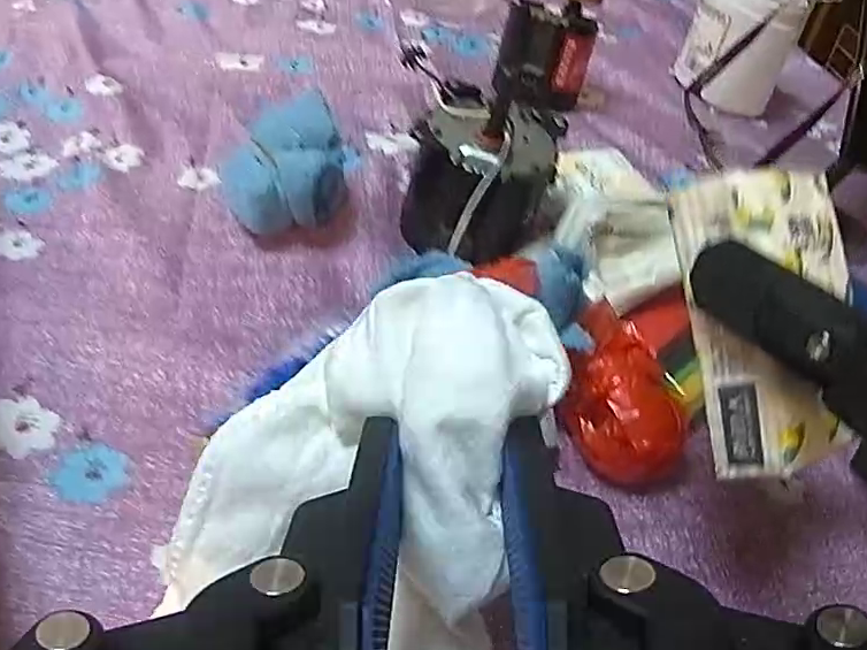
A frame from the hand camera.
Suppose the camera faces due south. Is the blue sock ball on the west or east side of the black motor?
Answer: East.
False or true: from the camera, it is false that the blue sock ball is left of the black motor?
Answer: False.
